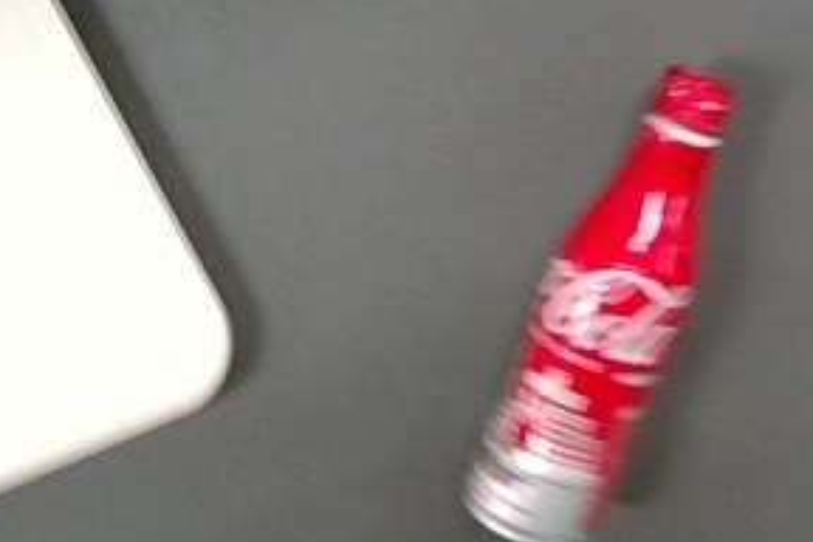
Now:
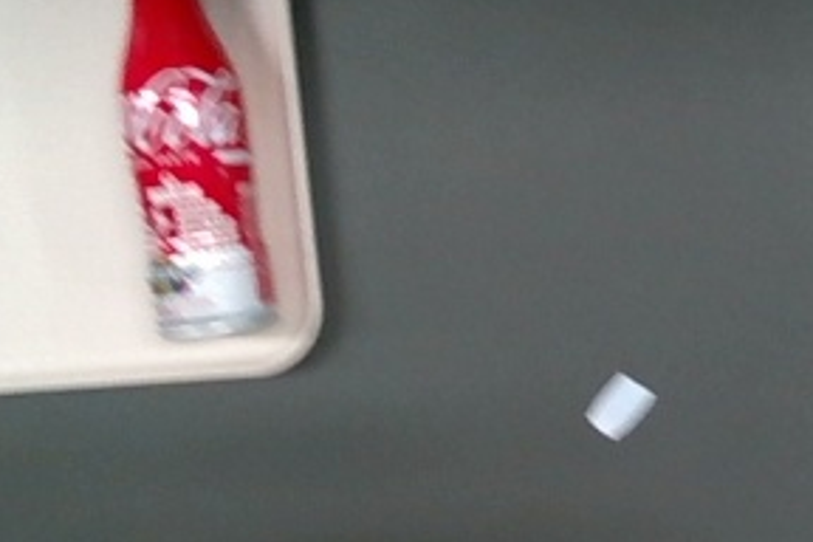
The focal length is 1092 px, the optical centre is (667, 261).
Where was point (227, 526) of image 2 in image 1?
out of view
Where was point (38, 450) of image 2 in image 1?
out of view
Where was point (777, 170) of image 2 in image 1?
out of view
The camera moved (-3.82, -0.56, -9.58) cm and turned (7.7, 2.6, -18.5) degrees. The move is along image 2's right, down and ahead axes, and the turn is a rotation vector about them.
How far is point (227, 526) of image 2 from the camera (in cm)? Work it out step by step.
Same point in image 1: out of view, so can't triangulate
Depth ~ 53.8 cm
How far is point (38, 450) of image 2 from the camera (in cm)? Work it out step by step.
Same point in image 1: out of view, so can't triangulate
Depth ~ 53.7 cm
